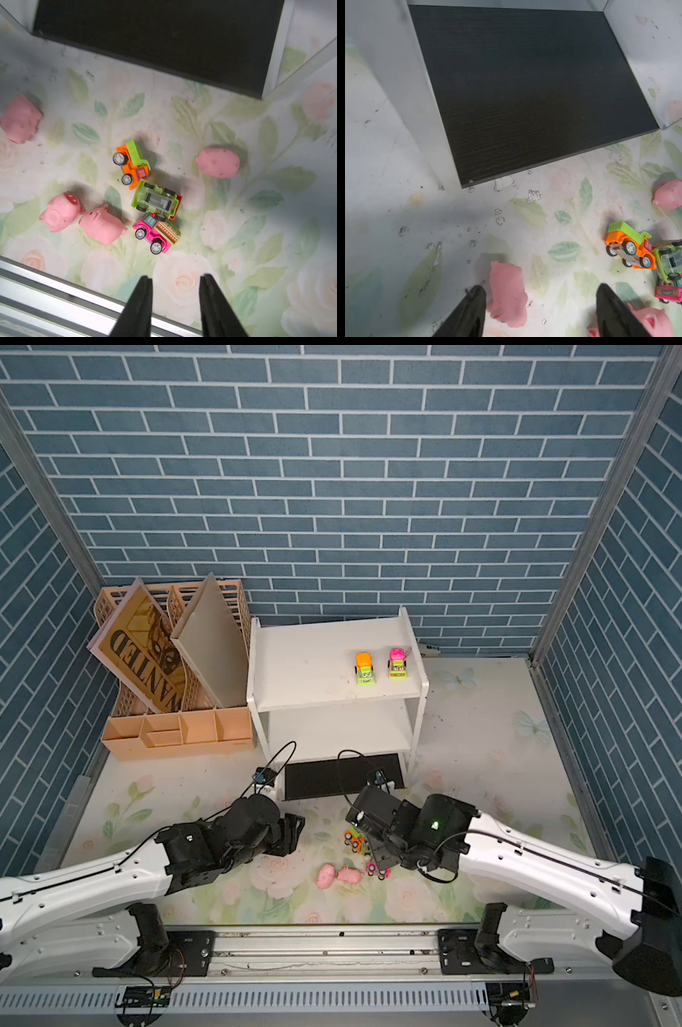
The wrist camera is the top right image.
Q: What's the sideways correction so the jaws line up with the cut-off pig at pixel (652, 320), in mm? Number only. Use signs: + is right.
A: +104
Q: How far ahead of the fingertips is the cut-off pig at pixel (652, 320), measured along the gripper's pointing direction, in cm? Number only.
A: 3.7
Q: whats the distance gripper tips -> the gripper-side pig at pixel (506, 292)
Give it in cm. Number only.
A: 6.3
